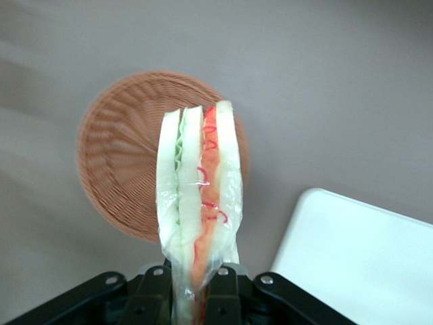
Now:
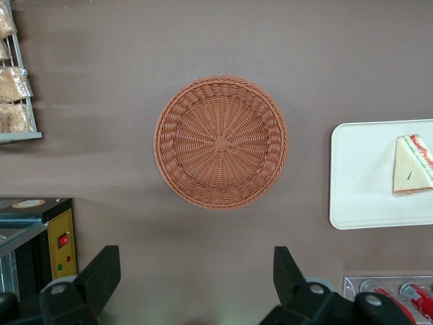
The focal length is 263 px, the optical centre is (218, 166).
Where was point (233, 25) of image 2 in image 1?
[232, 21]
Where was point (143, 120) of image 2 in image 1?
[87, 95]
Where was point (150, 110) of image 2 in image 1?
[99, 87]
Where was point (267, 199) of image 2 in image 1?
hidden
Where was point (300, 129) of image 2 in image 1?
[269, 175]
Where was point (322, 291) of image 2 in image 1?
on the gripper
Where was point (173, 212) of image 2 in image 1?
[88, 215]
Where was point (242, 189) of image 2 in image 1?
hidden
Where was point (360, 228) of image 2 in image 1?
hidden
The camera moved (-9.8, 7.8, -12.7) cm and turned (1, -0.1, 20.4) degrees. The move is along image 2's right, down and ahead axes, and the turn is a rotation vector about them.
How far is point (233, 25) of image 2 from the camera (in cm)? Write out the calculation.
Same point in image 1: (232, 21)
Lens distortion: small
Corrected for the turn = (232, 21) rotated by (-1, 0.1, -20.4) degrees = (182, 31)
Shift in x = 182 - 233 = -51 px
Pixels from centre = 182 - 218 = -36 px
Depth = (focal length * move right - pixels from centre * move ahead) / shift = (263 * (-9.8) - (-36) * (-12.7)) / (-51) = (-2577.4 - 457.2) / (-51) = -3034.6 / (-51) = 59.5 cm
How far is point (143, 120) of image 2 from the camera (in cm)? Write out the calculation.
Same point in image 1: (87, 95)
Lens distortion: small
Corrected for the turn = (87, 95) rotated by (-1, 0.1, -20.4) degrees = (72, 150)
Shift in x = 72 - 143 = -71 px
Pixels from centre = 72 - 218 = -146 px
Depth = (focal length * move right - pixels from centre * move ahead) / shift = (263 * (-9.8) - (-146) * (-12.7)) / (-71) = (-2577.4 - 1854.2) / (-71) = -4431.6 / (-71) = 62.4 cm
